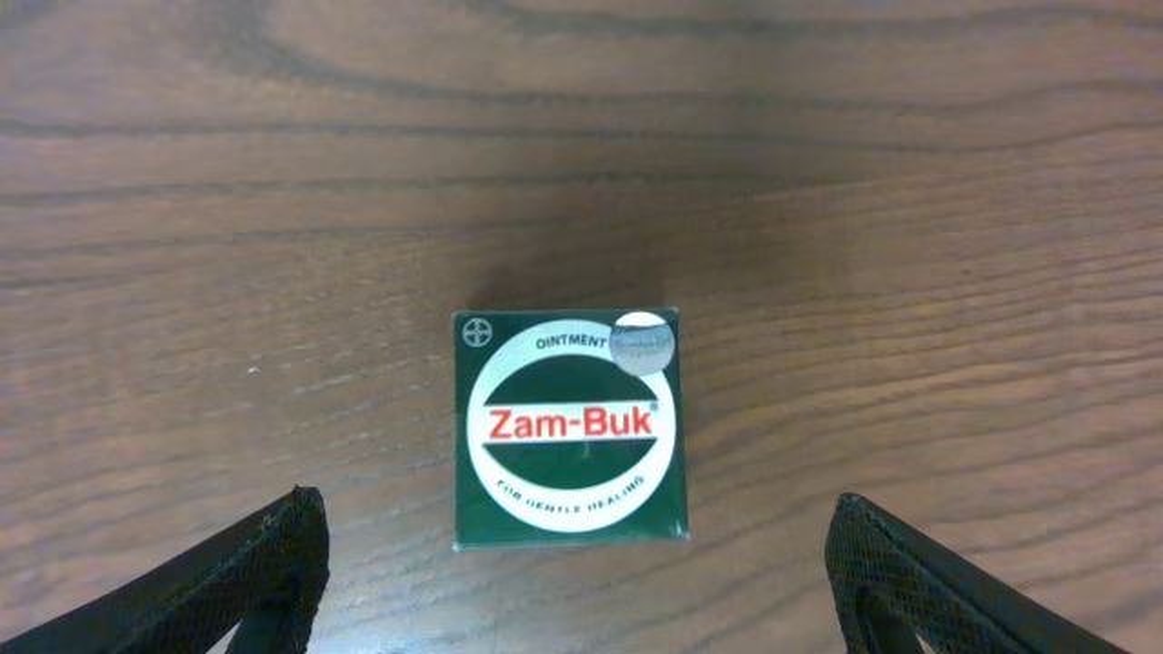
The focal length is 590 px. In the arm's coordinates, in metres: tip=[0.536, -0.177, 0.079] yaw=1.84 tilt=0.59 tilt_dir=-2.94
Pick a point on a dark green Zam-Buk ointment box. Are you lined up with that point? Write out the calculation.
Dark green Zam-Buk ointment box: at (571, 473)
Where the gripper would land: (566, 495)
Error right in the picture ≈ 0.001 m
Error up in the picture ≈ 0.006 m
Picture right, in the arm's axes = (cos(yaw), sin(yaw)) = (cos(1.84), sin(1.84)) = (-0.266, 0.964)
Picture up, in the arm's axes = (-sin(yaw), cos(yaw)) = (-0.964, -0.266)
Move = error right * picture right + error up * picture up = 0.001 * (-0.266, 0.964) + 0.006 * (-0.964, -0.266) = (-0.006, -0.001) m
Target = tip + move = (0.536, -0.177) + (-0.006, -0.001) = (0.530, -0.178) m
Distance to move = sqrt((-0.006)^2 + (-0.001)^2) = 0.006 m
Lined up (within 0.02 m)? 0.006 < 0.02, so yes
